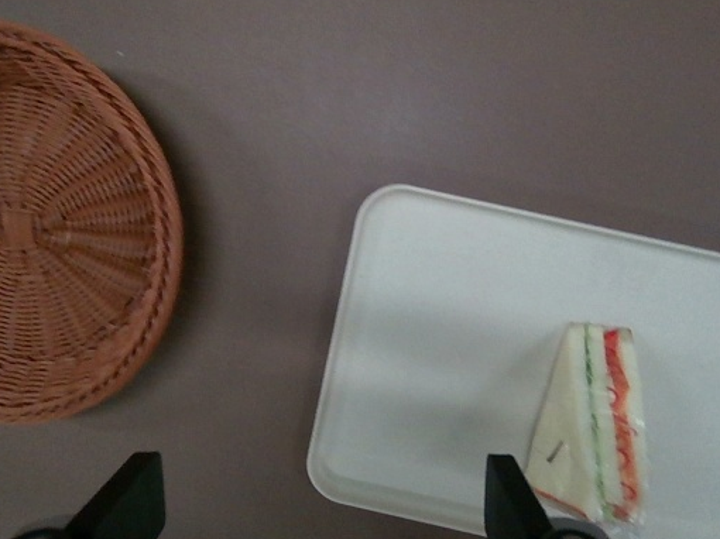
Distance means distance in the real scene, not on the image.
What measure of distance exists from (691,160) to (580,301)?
0.427ft

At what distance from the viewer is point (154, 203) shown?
0.381 metres

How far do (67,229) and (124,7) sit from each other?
176 mm

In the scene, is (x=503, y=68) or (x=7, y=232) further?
(x=7, y=232)

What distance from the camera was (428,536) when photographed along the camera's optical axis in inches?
17.95

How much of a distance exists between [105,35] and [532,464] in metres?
0.473

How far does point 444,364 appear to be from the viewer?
1.431 ft

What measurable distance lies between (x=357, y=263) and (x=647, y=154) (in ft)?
0.758

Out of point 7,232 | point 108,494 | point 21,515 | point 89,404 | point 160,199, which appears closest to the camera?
point 108,494

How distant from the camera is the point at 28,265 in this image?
441 mm

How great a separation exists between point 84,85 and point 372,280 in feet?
0.804

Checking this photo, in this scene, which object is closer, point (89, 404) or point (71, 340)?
point (89, 404)

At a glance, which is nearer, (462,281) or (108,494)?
(108,494)

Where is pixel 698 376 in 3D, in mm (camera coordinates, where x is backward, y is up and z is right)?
(-419, -83, 265)

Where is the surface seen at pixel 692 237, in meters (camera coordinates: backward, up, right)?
(-0.407, 0.024, 0.251)

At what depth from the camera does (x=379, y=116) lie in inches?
16.44

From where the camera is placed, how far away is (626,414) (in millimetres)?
371

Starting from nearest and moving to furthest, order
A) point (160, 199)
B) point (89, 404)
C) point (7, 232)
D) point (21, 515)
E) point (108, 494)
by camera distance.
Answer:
point (108, 494)
point (160, 199)
point (89, 404)
point (7, 232)
point (21, 515)

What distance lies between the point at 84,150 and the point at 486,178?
1.014 feet

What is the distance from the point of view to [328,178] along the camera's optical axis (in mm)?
427

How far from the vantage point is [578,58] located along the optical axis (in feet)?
1.312

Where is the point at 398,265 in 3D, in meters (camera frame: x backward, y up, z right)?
(-0.429, 0.003, 0.030)

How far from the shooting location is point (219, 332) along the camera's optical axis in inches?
17.66
